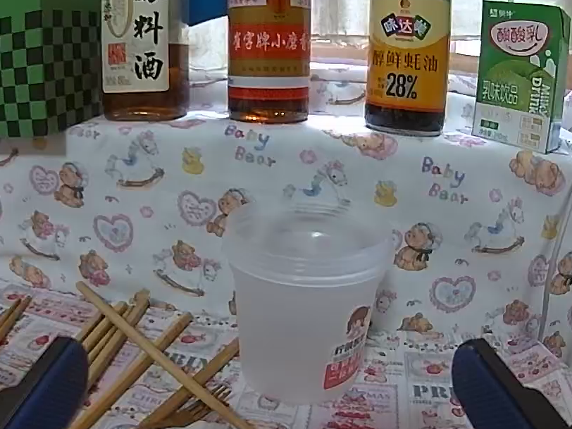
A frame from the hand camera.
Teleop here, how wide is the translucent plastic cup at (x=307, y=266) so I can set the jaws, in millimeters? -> 73 millimeters
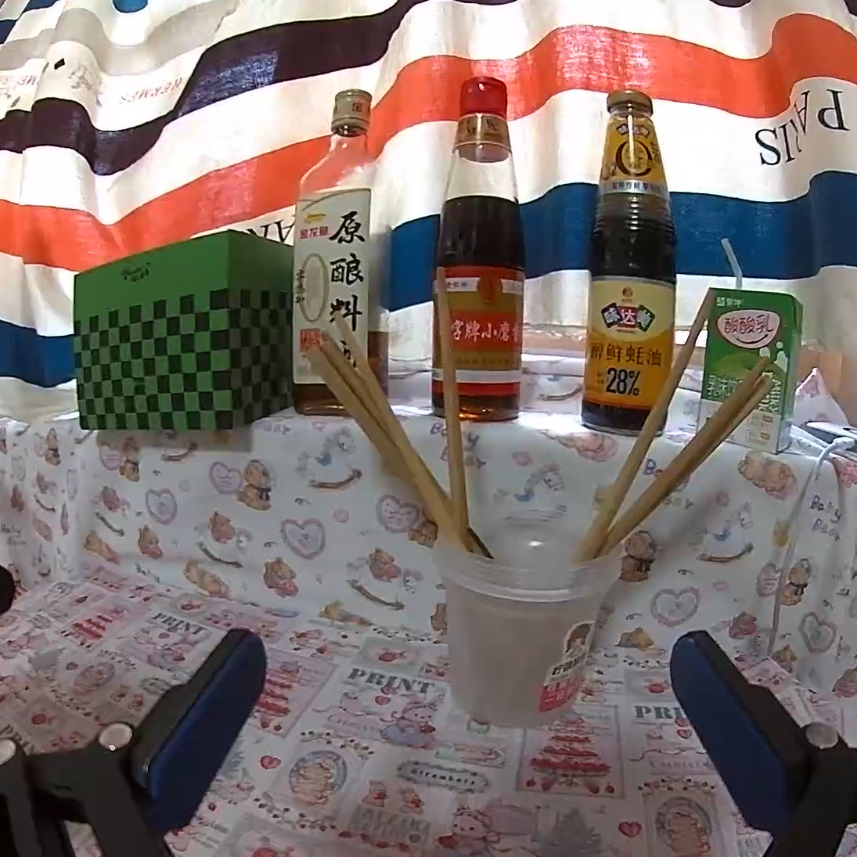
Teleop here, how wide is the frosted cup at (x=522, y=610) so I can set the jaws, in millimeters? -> 76 millimeters
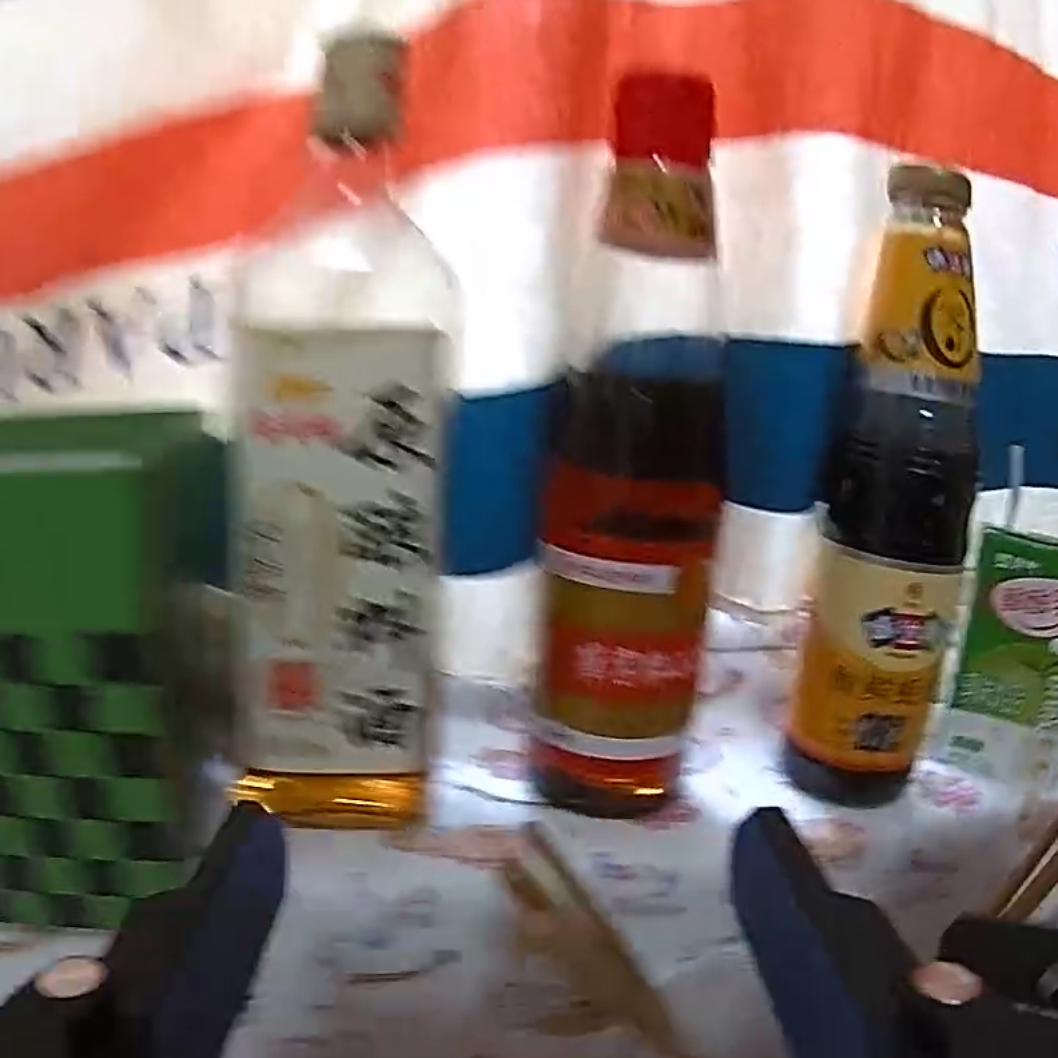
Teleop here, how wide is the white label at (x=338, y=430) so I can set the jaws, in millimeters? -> 61 millimeters
